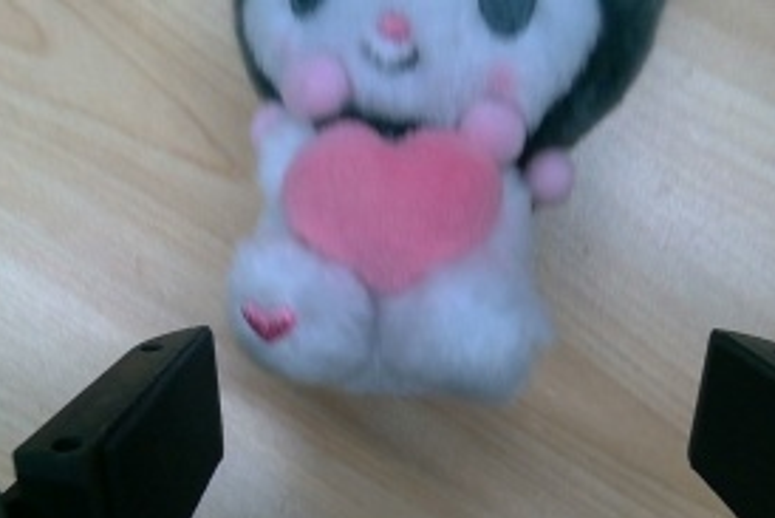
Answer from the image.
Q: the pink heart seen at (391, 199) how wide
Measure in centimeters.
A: I'd put it at 2.1 centimeters.
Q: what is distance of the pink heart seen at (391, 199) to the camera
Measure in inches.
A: 3.4 inches, roughly.
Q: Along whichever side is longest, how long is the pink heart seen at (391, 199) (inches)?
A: Looks like 1.2 inches.
